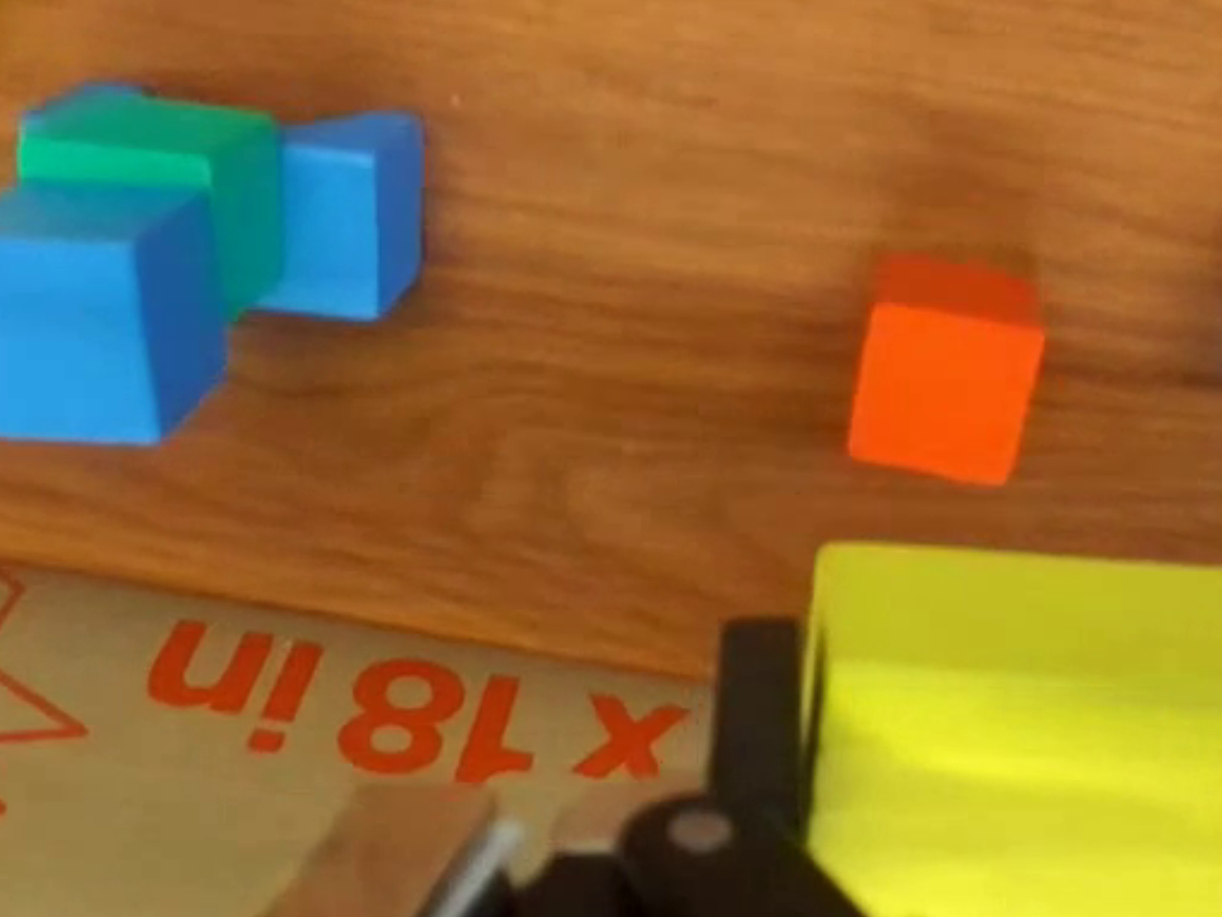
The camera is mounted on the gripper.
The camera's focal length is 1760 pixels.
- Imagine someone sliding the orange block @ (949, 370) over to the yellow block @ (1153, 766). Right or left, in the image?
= right
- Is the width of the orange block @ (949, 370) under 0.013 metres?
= no
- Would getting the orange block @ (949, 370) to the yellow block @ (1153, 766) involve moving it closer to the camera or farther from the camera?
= closer
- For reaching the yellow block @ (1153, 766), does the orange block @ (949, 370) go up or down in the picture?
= down
